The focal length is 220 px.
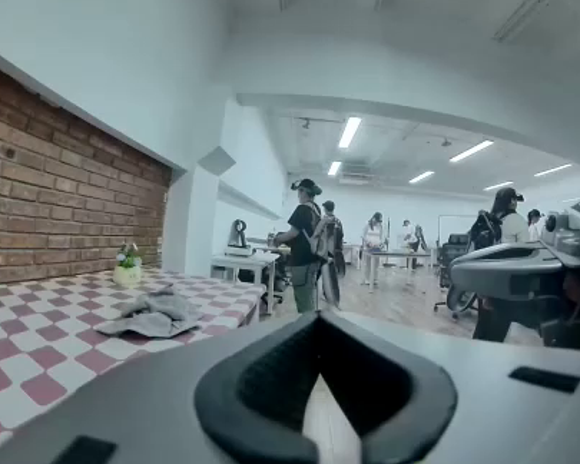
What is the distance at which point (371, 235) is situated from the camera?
4.263m

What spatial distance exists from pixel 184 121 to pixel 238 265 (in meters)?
1.269

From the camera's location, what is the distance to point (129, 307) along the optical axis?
0.571 m

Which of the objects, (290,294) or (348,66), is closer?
(348,66)

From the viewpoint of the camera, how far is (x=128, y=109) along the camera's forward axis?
818mm

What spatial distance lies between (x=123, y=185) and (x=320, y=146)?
4079 millimetres

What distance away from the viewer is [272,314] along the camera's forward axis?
8.913 feet

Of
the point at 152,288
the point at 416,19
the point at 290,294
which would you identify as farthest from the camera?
the point at 290,294

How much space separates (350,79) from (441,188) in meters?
4.145

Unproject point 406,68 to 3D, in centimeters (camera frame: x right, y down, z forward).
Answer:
(100.5, -143.4, 140.3)

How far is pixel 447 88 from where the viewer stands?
1.378m

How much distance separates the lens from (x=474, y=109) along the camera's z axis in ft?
4.478

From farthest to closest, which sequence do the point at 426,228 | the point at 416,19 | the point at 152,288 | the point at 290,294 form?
1. the point at 426,228
2. the point at 290,294
3. the point at 416,19
4. the point at 152,288

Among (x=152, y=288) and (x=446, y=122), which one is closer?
(x=152, y=288)

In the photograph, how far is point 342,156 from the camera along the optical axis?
475.2 centimetres

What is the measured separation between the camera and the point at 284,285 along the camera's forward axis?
3275mm

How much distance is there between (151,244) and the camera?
135.9cm

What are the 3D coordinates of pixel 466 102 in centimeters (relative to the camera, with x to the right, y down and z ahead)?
(160.3, -115.4, 137.0)

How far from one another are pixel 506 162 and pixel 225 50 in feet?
18.380

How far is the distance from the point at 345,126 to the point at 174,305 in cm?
353.2

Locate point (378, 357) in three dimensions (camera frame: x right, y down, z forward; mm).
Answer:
(31, 47, 71)

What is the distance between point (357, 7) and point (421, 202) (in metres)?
4.106

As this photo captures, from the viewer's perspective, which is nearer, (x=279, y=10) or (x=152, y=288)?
(x=152, y=288)
